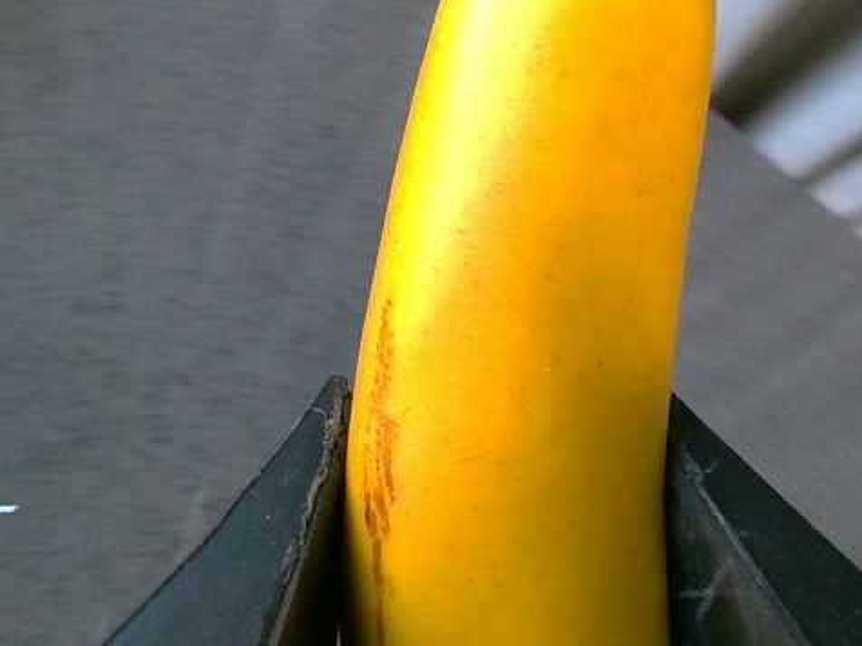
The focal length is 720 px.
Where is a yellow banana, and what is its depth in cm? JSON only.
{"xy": [509, 420], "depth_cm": 6.9}
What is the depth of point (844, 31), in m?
0.399
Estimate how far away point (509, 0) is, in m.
0.077
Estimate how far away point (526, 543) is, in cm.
6.8
